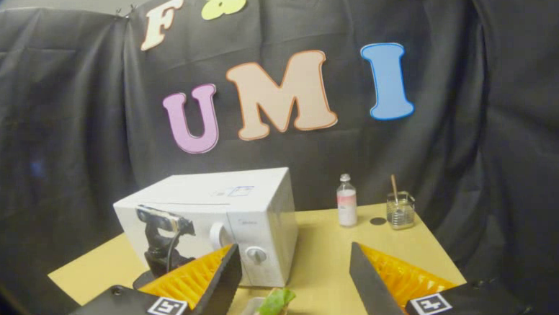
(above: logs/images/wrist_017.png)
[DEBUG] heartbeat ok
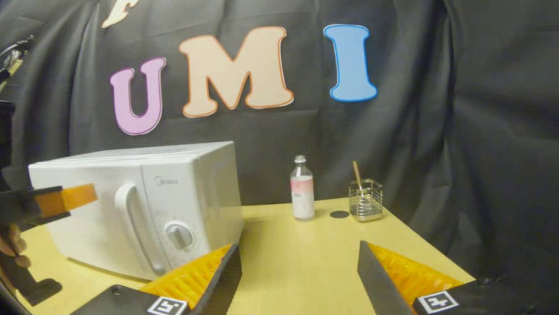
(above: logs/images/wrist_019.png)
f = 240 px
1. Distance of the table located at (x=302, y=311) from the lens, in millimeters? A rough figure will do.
249
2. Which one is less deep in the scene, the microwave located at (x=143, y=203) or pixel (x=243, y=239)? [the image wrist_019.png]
microwave located at (x=143, y=203)
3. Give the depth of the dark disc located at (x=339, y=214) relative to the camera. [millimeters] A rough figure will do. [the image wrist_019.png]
599
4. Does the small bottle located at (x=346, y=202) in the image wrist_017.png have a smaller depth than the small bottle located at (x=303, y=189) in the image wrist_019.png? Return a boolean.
false
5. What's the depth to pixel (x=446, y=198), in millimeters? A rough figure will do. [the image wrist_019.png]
701
